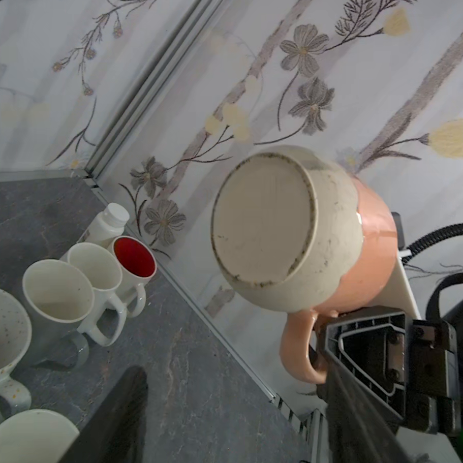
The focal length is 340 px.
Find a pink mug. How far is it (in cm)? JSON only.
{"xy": [305, 234], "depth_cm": 15.6}
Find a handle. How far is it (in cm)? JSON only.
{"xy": [17, 395], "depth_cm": 29.2}
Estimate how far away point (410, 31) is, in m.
0.646
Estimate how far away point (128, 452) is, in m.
0.079
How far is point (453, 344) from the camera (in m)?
0.234
